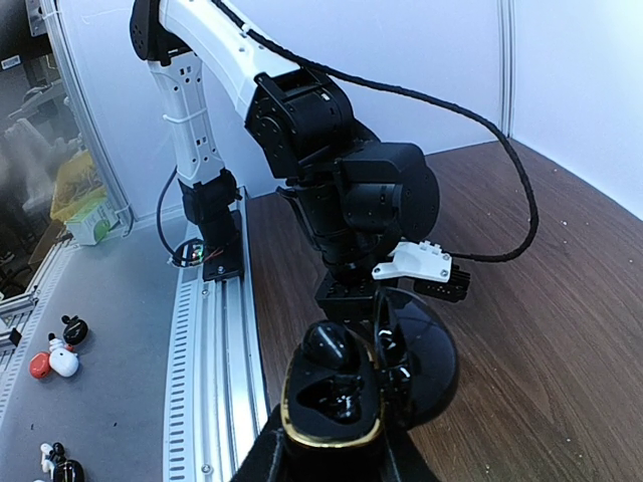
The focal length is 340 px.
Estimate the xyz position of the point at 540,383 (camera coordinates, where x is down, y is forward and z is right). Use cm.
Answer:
(15.6, 29.6, 23.1)

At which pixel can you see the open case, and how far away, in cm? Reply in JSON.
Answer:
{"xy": [338, 397], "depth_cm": 7.2}

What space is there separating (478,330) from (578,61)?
61.9cm

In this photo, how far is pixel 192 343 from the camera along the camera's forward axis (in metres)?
0.42

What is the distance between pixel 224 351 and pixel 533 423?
1.205ft

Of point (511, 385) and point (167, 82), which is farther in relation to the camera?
point (167, 82)

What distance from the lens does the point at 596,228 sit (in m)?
0.47

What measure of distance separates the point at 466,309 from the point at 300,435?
38.7cm

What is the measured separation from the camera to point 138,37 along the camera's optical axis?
0.32 metres

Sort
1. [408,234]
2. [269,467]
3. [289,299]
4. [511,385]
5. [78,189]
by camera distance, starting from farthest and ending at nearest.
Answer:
[78,189], [289,299], [511,385], [408,234], [269,467]

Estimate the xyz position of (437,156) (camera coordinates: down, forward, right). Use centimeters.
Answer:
(-19.4, 75.7, 26.1)

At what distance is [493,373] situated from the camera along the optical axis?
0.32 meters

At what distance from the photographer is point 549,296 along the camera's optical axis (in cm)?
38.3

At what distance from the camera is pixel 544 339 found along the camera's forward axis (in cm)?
33.7

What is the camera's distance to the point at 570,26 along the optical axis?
1.629ft

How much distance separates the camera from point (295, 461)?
0.06 m

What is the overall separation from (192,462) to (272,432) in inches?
12.34

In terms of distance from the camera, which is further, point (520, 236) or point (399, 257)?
point (520, 236)
